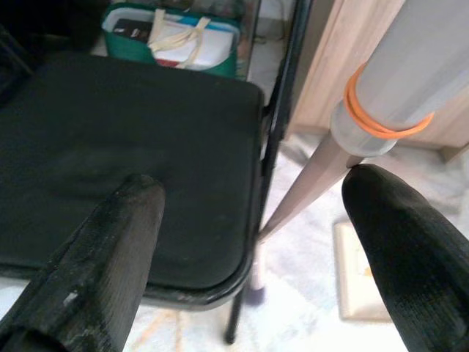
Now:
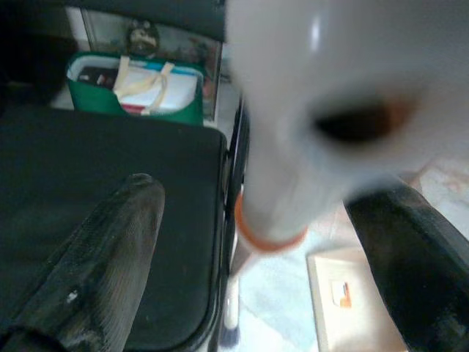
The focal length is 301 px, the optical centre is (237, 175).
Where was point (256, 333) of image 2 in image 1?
[278, 292]
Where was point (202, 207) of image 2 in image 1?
[239, 159]
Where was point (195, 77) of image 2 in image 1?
[230, 33]
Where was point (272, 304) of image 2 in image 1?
[296, 267]
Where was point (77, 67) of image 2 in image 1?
[112, 19]
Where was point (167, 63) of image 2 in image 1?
[203, 18]
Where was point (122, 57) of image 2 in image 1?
[157, 10]
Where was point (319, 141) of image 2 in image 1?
moved
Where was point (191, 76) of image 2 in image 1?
[227, 33]
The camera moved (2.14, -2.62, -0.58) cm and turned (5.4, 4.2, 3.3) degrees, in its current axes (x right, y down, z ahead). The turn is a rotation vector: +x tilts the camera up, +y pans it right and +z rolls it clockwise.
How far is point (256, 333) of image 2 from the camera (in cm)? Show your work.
Match in image 1: (278, 292)
Lens distortion: small
Without the rotation = (278, 292) rotated by (-5.4, -4.2, -3.3) degrees = (265, 323)
Disparity in y = 323 - 333 = -10 px
Pixels from centre = 323 - 175 = 148 px
Depth = (focal length * move down - pixels from centre * move ahead) / disparity = (301 * (-2.62) - 148 * (-0.58)) / (-10) = (-788.62 - (-85.84)) / (-10) = -702.78 / (-10) = 70.3 cm
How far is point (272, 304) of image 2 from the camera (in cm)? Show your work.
Match in image 1: (296, 267)
Lens distortion: small
Without the rotation = (296, 267) rotated by (-5.4, -4.2, -3.3) degrees = (281, 295)
Disparity in x = 281 - 272 = 9 px, too small to triangulate
Depth by eye ≈ 74.3 cm
